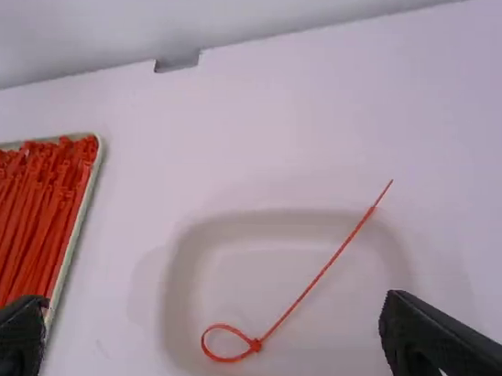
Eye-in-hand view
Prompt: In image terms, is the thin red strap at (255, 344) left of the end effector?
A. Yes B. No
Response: B

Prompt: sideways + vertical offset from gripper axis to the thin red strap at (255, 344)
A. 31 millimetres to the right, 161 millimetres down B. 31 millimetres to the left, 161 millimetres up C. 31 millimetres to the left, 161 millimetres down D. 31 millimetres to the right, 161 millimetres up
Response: A

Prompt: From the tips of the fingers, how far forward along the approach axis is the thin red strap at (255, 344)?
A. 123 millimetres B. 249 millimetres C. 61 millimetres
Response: A

